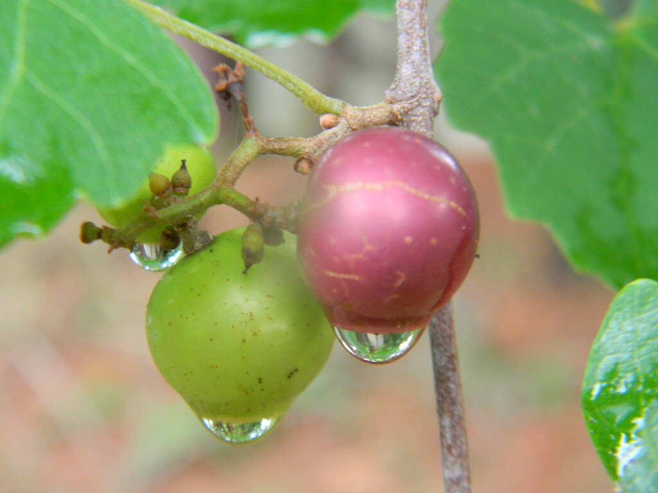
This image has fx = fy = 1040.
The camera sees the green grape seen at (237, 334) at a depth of 8cm.
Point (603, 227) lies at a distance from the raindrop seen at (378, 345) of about 4cm.
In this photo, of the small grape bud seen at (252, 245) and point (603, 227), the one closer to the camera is the small grape bud seen at (252, 245).
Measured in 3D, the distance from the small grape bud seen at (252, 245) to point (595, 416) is 3cm.
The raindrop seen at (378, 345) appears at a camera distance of 8cm.
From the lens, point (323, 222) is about 7cm away.
